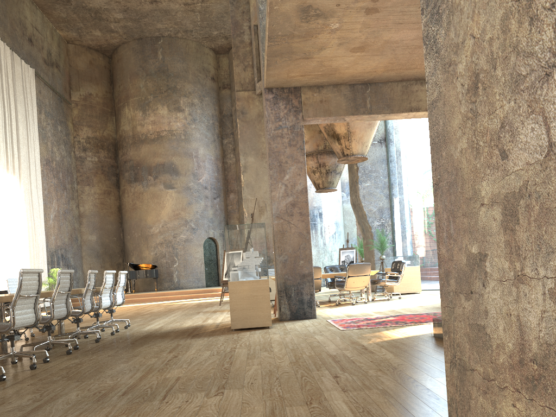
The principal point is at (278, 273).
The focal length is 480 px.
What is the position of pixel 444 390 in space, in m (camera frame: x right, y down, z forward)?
(1.04, 0.74, 2.99)

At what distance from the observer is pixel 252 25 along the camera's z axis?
14.7 meters

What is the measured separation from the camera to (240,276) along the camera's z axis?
28.4 metres

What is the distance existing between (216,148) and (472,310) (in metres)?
22.4

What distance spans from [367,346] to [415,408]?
84.6 inches

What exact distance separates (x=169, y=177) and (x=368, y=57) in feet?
50.7

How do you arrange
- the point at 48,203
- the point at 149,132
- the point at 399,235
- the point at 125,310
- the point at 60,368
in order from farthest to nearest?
the point at 399,235 > the point at 149,132 > the point at 48,203 > the point at 125,310 > the point at 60,368

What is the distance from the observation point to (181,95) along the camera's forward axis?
839 inches

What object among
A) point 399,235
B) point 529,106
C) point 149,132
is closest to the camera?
point 529,106

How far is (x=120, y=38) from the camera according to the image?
68.9ft

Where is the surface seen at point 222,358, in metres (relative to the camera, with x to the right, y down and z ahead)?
(-0.55, 0.84, 4.70)

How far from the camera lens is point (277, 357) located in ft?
14.9

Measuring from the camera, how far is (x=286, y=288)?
310 inches

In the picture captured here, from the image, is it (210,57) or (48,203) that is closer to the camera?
(48,203)

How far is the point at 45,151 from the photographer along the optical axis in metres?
18.1

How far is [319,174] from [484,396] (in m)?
16.3

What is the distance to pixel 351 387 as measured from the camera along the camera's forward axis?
3.23 metres

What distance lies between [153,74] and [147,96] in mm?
1002

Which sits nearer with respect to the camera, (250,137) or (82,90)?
(250,137)

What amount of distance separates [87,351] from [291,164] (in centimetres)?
427

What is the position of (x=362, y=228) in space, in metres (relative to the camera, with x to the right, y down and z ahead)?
(2.73, -1.44, 15.33)

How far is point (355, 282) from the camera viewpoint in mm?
10137

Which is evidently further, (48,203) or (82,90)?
(82,90)
